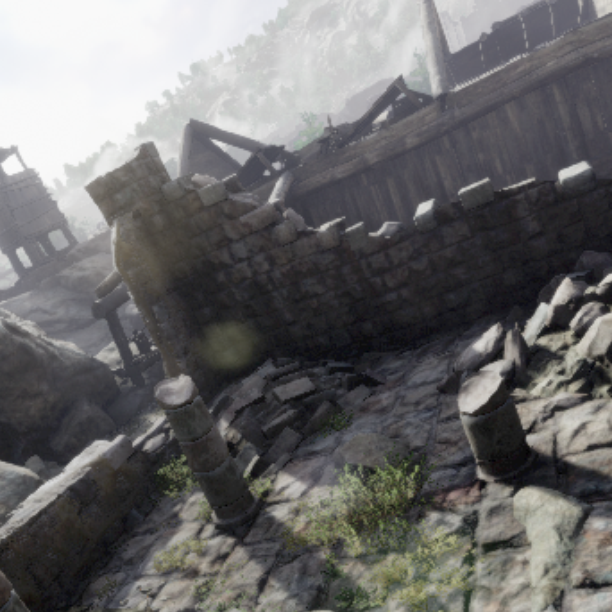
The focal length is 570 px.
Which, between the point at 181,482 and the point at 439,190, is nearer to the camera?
the point at 181,482

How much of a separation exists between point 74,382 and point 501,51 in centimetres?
1873

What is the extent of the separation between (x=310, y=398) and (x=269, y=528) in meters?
2.98

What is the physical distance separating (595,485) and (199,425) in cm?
478

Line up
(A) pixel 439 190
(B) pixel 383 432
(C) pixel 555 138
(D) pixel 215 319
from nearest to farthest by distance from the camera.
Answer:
(B) pixel 383 432 → (D) pixel 215 319 → (C) pixel 555 138 → (A) pixel 439 190

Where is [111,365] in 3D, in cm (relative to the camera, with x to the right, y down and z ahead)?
(-705, 224, 2027)

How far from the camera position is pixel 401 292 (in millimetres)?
11708

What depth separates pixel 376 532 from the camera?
625 cm

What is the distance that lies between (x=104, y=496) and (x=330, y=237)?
6.42 metres

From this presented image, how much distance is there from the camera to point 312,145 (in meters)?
18.5

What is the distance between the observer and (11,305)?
32.9 m

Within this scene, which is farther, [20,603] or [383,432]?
[383,432]

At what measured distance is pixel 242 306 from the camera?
1275 cm

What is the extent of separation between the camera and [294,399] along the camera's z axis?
407 inches

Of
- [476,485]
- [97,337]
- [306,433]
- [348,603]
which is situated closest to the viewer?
[348,603]

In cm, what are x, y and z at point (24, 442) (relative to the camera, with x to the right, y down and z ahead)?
(-792, 385, 1521)

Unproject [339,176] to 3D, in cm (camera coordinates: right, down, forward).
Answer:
(89, -355, 1741)

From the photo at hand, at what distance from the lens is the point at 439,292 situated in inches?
453

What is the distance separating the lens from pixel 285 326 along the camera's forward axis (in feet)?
41.5

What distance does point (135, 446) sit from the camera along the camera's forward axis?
10.6 metres

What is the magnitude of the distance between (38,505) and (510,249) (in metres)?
9.14

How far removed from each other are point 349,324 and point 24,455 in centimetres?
1006
